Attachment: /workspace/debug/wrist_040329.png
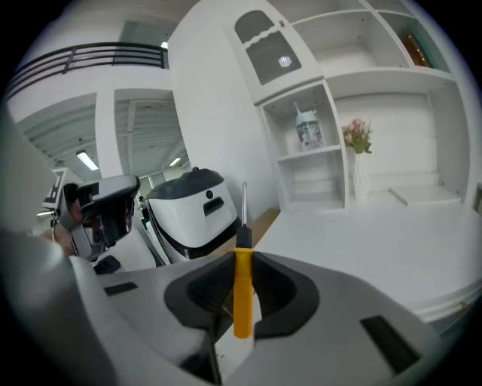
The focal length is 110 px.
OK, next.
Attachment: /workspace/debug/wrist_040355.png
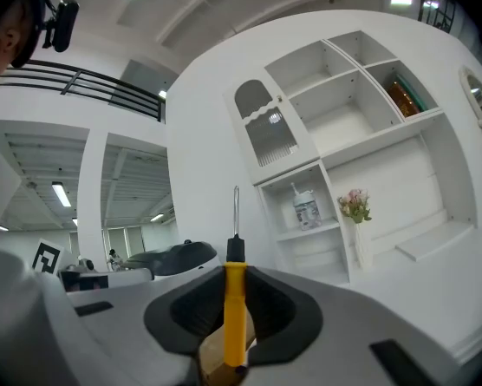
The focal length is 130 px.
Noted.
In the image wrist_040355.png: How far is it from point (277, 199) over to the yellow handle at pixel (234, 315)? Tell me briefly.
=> About 69.7 cm, straight-line.
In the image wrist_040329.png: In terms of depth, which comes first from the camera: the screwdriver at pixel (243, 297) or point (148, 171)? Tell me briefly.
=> The screwdriver at pixel (243, 297) is the nearer one.
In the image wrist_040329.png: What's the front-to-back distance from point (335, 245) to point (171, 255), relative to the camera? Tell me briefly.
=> Point (171, 255) is farther by 40.3 cm.
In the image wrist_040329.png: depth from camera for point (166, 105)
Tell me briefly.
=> That's 153.2 cm.
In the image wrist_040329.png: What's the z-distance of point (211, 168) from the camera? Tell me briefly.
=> Roughly 113.0 cm.
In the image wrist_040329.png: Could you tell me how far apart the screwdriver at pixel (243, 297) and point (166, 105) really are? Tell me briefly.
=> 267.7 cm or so.
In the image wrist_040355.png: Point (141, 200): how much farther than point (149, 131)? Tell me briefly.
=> Just about 192.0 cm.
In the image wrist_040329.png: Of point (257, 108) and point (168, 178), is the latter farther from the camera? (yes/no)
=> yes
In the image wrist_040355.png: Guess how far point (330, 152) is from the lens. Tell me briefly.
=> 43.8 cm or so.
